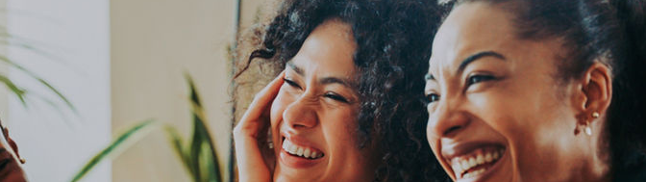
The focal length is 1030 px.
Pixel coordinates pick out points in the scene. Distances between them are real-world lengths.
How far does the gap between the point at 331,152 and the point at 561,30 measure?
436 mm

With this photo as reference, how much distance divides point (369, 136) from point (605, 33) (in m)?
0.41

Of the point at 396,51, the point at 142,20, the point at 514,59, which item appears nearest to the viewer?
the point at 514,59

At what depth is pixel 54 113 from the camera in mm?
3598

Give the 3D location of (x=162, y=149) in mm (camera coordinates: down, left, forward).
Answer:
(212, 579, 3705)

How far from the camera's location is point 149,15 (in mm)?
3545

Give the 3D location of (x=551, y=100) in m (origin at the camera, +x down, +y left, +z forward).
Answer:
(0.01, -0.22, 0.99)

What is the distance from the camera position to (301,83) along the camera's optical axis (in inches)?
55.3

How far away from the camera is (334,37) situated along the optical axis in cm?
141

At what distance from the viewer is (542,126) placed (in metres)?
0.98

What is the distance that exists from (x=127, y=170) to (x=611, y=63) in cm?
272

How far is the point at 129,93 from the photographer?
3.50m

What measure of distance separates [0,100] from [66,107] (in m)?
0.23

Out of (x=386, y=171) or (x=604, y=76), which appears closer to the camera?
(x=604, y=76)

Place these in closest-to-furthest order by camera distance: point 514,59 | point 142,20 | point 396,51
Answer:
1. point 514,59
2. point 396,51
3. point 142,20

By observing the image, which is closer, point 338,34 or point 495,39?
point 495,39

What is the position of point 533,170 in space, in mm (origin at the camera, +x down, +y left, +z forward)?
(77, -202, 993)

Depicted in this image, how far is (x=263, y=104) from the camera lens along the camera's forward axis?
4.91 ft

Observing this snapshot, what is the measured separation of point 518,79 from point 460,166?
10cm

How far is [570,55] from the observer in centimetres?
101

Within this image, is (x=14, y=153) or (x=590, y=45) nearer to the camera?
(x=590, y=45)

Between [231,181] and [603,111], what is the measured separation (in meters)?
2.32

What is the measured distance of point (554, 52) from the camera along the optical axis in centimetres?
100
